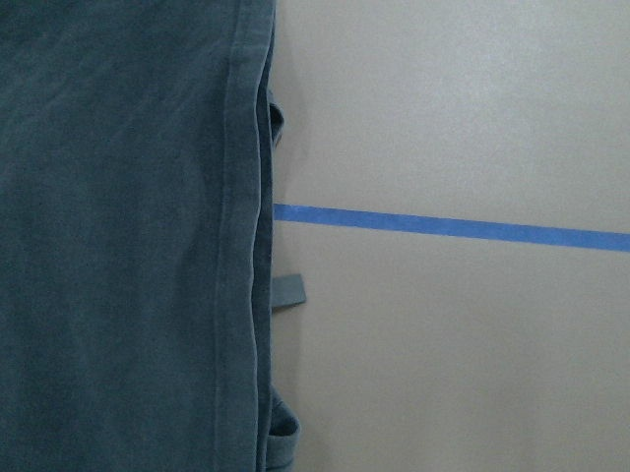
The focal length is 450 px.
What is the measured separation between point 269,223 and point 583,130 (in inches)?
7.41

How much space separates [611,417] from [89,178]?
1.027 feet

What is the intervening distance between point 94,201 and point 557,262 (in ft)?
0.866

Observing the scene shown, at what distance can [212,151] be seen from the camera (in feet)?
0.875

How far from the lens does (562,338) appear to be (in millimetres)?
239

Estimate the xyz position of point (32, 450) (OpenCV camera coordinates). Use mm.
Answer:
(-150, 115, 240)

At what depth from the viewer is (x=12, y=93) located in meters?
0.285

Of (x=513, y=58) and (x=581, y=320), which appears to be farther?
(x=513, y=58)

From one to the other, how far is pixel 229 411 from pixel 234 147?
14.4cm

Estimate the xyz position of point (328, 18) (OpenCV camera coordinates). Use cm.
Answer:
(0.8, -13.8, 29.0)

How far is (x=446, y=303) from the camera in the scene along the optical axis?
24.8 centimetres

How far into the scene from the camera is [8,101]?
28.4 centimetres

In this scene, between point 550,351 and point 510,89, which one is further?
point 510,89

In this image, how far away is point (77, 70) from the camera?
286 mm

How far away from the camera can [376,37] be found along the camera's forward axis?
0.933 ft

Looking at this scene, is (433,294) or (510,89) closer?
(433,294)

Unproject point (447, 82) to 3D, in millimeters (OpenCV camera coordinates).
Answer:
(79, -92, 275)

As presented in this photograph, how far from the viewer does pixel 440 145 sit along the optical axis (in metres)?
0.267

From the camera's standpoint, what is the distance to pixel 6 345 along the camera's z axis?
0.252 m

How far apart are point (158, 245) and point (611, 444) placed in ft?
0.846

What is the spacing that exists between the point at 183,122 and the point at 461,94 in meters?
0.167
